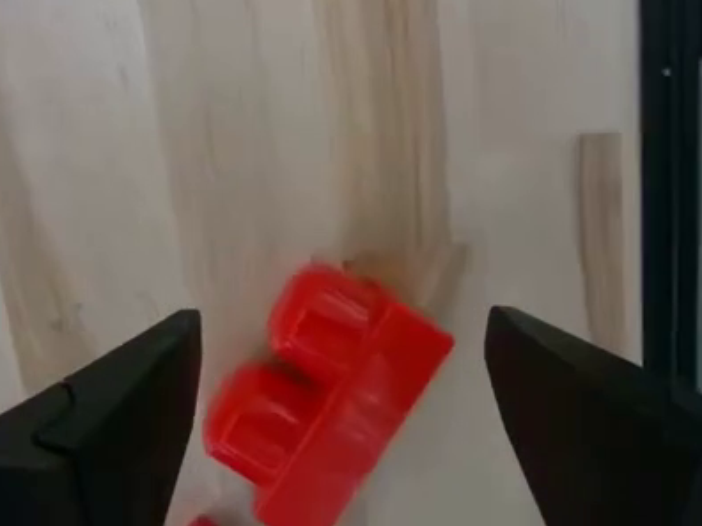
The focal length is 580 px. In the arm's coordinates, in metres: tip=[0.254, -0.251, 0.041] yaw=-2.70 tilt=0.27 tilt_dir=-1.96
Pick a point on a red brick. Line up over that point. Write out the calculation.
Red brick: at (328, 397)
Spot straight below the gripper: (314, 289)
Gap right in the image ≈ 0.002 m
Gap up in the image ≈ -0.025 m
Image right, in the arm's axes = (cos(yaw), sin(yaw)) = (cos(-2.70), sin(-2.70)) = (-0.904, -0.427)
Image up, in the arm's axes = (-sin(yaw), cos(yaw)) = (0.427, -0.904)
Move = gap right × image right + gap up × image up = 0.002 × (-0.904, -0.427) + (-0.025) × (0.427, -0.904) = (-0.012, 0.022) m
New position = tip + move = (0.254, -0.251) + (-0.012, 0.022) = (0.242, -0.229) m
Length of the move = √((-0.012)² + 0.022²) = 0.025 m
Lined up before moving (within 0.02 m)? 0.025 ≥ 0.02, so no
